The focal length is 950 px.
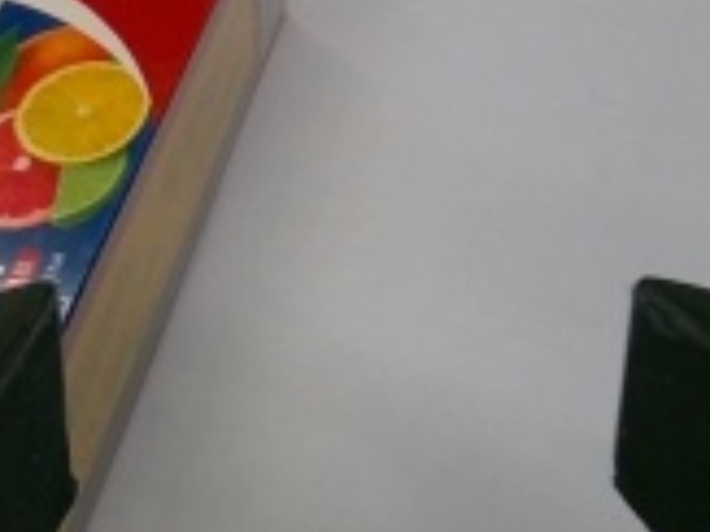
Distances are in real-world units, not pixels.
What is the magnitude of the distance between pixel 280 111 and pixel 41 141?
0.098 m

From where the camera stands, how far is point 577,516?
0.692 feet

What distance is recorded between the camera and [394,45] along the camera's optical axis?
0.981 feet

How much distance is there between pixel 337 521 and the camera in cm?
20.7

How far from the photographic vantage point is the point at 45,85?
0.205m

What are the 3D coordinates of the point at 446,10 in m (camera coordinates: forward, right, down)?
(0.309, 0.028, -0.082)

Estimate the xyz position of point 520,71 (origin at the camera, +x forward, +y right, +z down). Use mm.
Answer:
(294, 49, -59)

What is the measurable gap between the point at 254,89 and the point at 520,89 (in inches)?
3.12

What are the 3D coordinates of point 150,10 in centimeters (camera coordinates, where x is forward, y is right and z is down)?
(22.0, -4.9, -6.0)

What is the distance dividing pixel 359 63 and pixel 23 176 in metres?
0.133

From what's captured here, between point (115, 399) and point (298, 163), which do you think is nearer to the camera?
point (115, 399)

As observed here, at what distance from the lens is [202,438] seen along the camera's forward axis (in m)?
0.217

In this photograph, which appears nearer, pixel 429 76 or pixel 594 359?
pixel 594 359

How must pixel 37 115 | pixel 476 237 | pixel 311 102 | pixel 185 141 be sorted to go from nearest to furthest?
pixel 37 115 → pixel 185 141 → pixel 476 237 → pixel 311 102

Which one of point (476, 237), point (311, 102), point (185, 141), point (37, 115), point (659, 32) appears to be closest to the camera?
point (37, 115)

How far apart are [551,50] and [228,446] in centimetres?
16.3

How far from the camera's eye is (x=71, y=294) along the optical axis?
171 mm

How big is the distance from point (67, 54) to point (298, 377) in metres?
0.093

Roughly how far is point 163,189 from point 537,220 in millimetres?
104

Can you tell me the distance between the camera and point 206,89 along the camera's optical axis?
23.0cm

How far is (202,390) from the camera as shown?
0.224 m

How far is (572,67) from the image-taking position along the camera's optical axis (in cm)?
29.6

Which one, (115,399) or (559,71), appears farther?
(559,71)
